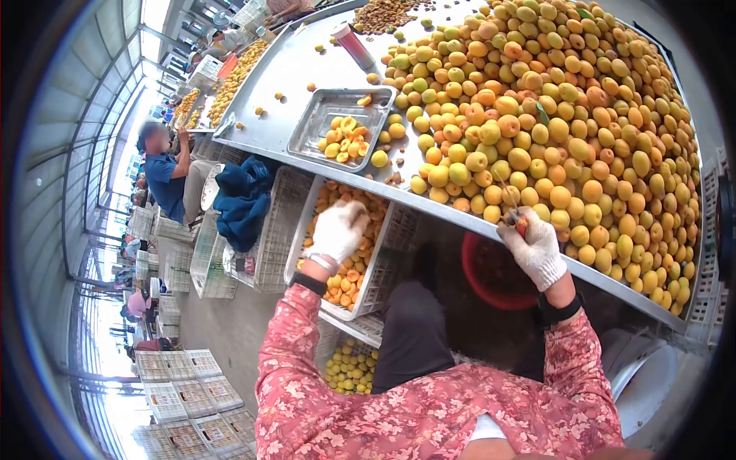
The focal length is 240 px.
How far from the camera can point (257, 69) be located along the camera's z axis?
1.13 meters

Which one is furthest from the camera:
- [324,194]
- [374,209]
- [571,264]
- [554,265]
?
[324,194]

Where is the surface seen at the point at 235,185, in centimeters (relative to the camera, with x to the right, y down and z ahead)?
(-55.3, -17.3, 78.9)

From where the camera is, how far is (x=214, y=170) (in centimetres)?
117.0

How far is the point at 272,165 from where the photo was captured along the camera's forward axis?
0.82 meters

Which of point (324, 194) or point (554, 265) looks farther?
point (324, 194)

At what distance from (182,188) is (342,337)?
1.44 metres

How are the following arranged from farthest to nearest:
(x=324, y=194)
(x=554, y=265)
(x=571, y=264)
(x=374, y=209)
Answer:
(x=324, y=194)
(x=374, y=209)
(x=571, y=264)
(x=554, y=265)

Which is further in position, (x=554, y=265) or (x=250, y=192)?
(x=250, y=192)

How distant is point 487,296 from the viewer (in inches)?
21.16

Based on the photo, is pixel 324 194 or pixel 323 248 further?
pixel 324 194

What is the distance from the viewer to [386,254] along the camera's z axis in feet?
2.47

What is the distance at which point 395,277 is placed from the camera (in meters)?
0.86

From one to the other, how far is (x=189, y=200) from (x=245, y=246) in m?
0.92

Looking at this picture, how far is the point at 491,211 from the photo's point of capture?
0.40 m

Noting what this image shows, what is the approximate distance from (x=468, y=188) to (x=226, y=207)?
824 millimetres

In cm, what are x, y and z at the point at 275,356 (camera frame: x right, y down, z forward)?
(-15.3, 19.0, 29.0)

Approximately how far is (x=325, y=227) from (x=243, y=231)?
1.688 feet

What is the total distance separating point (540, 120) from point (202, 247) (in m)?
1.89

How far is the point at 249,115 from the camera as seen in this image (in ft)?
3.30

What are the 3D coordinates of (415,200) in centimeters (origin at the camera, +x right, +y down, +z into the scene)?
(7.8, -5.9, 46.5)

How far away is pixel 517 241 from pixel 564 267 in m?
0.09

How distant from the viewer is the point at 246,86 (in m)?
1.15
